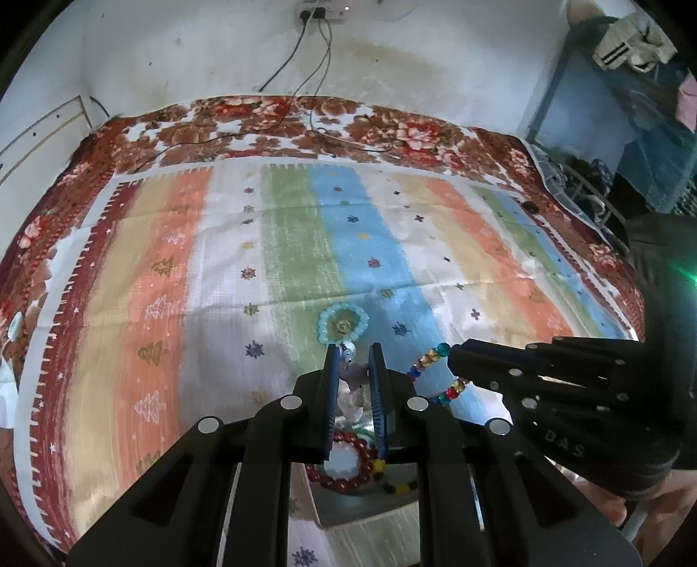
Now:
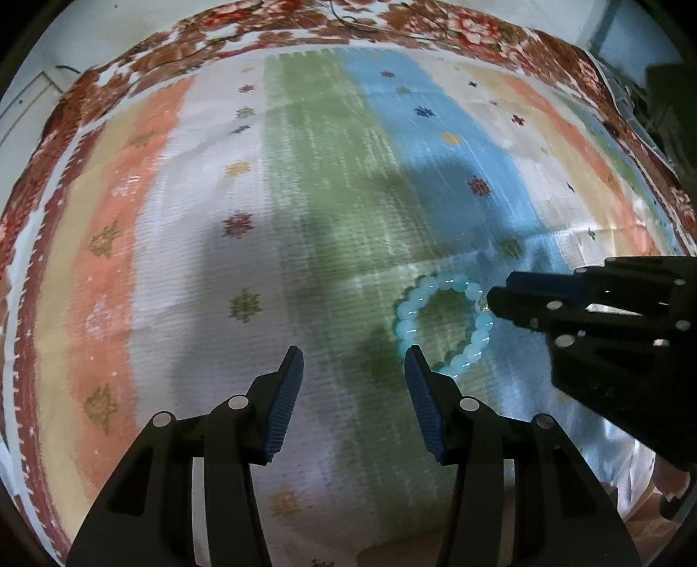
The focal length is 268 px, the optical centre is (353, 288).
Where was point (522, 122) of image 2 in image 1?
[421, 220]
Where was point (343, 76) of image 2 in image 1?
[309, 190]
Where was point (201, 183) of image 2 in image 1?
[227, 249]
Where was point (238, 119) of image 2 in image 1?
[244, 213]
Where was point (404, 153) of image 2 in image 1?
[334, 245]
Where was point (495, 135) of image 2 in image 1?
[396, 231]
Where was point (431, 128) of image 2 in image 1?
[353, 229]
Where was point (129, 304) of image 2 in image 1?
[184, 301]
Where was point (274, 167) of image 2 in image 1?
[266, 248]
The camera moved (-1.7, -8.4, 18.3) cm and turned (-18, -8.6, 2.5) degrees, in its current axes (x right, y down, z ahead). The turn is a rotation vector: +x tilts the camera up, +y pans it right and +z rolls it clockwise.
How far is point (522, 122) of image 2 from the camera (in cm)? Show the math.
In image 1: (421, 220)
Lens distortion: too large to triangulate
Estimated depth ≈ 25.8 cm
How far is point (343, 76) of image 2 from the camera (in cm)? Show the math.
In image 1: (309, 190)
Lens distortion: too large to triangulate
Estimated depth ≈ 26.5 cm
